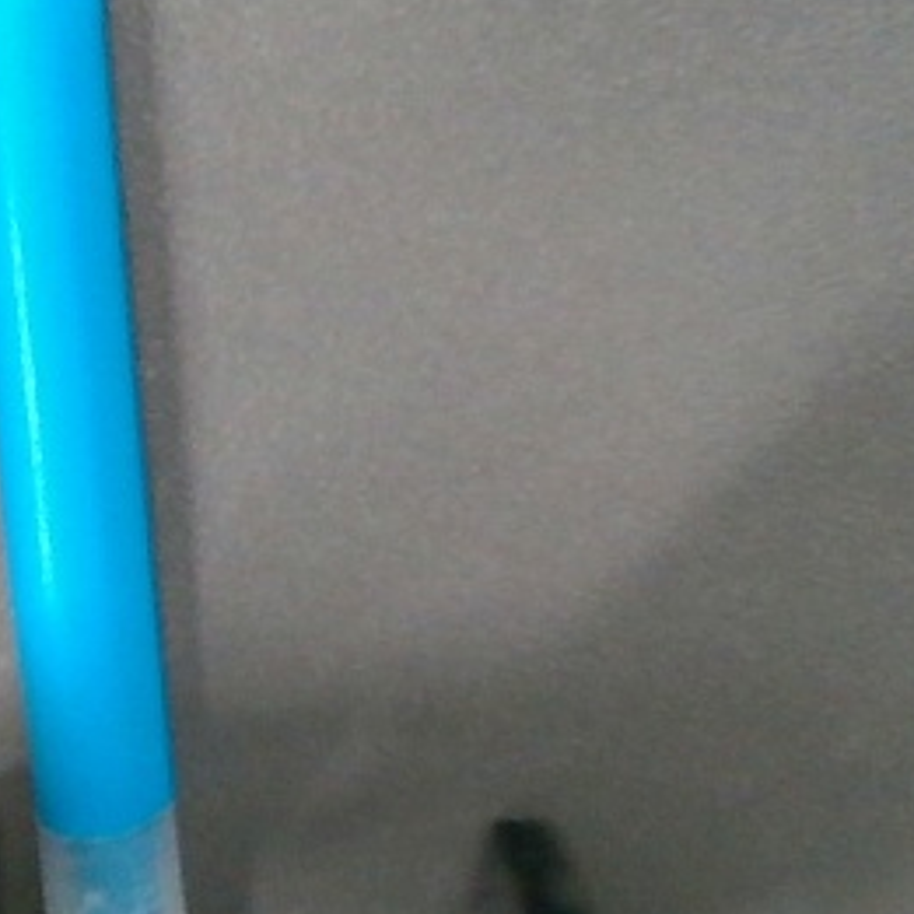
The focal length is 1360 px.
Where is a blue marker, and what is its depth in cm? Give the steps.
Location: (26, 15)
Edge pixels: (0, 506), (147, 492)
Apparent size = sqrt((147 - 0)^2 + (506 - 492)^2) = 148 px
Physical size ≈ 1.5 cm
Depth = focal length * physical size / apparent size = 1360 * 1.5 / 148 = 13.8 cm
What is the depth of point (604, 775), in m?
0.151
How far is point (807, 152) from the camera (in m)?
0.140
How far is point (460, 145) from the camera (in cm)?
14.2
